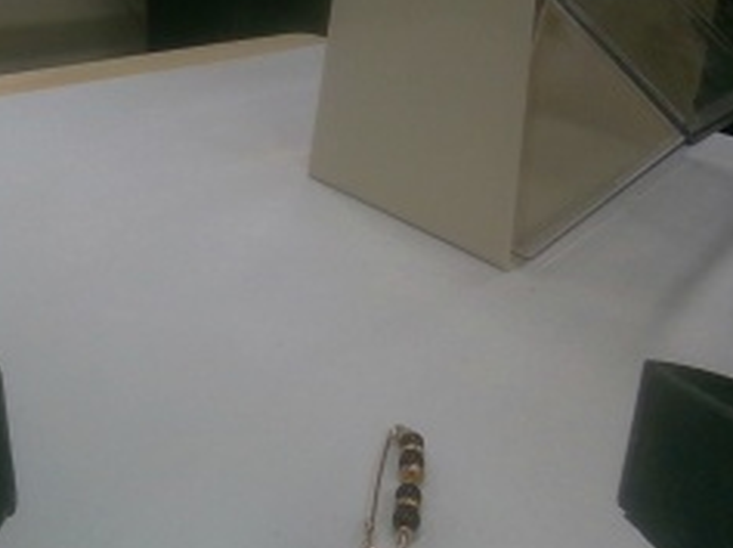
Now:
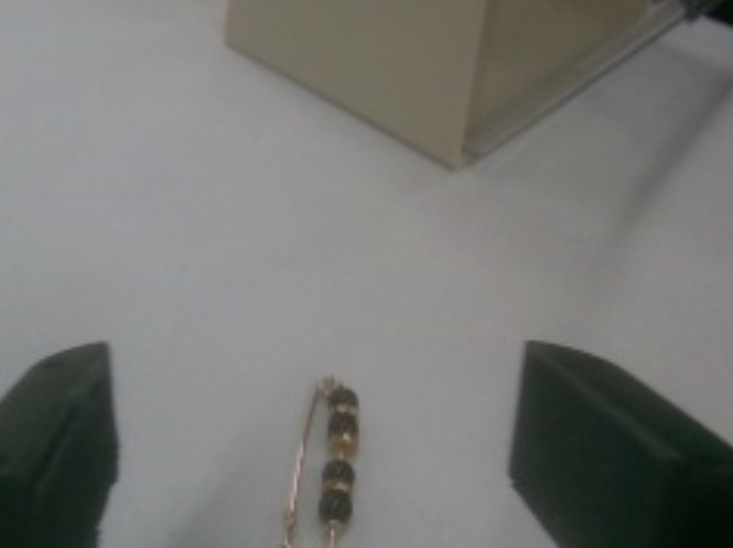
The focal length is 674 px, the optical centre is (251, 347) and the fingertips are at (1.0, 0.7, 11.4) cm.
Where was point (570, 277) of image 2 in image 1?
[616, 354]
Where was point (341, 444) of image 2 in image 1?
[410, 472]
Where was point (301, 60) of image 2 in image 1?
[372, 185]
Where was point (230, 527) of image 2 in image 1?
[312, 533]
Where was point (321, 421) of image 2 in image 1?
[393, 457]
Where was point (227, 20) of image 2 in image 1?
[310, 155]
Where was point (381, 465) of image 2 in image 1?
[448, 493]
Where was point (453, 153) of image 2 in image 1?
[503, 256]
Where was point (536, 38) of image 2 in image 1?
[572, 160]
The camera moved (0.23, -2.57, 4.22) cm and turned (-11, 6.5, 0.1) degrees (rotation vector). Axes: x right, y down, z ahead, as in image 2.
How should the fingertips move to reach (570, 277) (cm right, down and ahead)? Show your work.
In image 1: (616, 354)
Lens distortion: small
With the camera's turn undone = (616, 354) rotated by (11, -6.5, -0.1) degrees = (527, 226)
Parallax in y = 226 - 277 = -51 px
Pixels from centre = 226 - 347 = -121 px
Depth = (focal length * move down - pixels from centre * move ahead) / parallax = (674 * (-2.57) - (-121) * 4.22) / (-51) = (-1732.18 - (-510.62)) / (-51) = -1221.56 / (-51) = 24.0 cm
Right of the camera = (x - centre x) * depth / focal length = (570 - 251) * 24.0 / 674 = 11.4 cm
Down from the camera = (y - centre y) * depth / focal length = (277 - 347) * 24.0 / 674 = -2.5 cm
From the fingertips = (right, down, depth) - fingertips = (11.4, -2.5, 24.0) - (1.0, 0.7, 11.4) = (10.4, -3.2, 12.6) cm
Is that point where the fingertips would close? no
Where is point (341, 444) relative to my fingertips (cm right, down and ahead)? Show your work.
In image 1: (410, 472)
Lens distortion: small
With the camera's turn undone = (410, 472) rotated by (11, -6.5, -0.1) degrees = (329, 340)
Parallax in y = 340 - 444 = -104 px
Pixels from centre = 340 - 347 = -7 px
Depth = (focal length * move down - pixels from centre * move ahead) / parallax = (674 * (-2.57) - (-7) * 4.22) / (-104) = (-1732.18 - (-29.54)) / (-104) = -1702.64 / (-104) = 16.4 cm
Right of the camera = (x - centre x) * depth / focal length = (341 - 251) * 16.4 / 674 = 2.2 cm
Down from the camera = (y - centre y) * depth / focal length = (444 - 347) * 16.4 / 674 = 2.4 cm
From the fingertips = (right, down, depth) - fingertips = (2.2, 2.4, 16.4) - (1.0, 0.7, 11.4) = (1.2, 1.7, 5.0) cm
Is that point where the fingertips would close? no
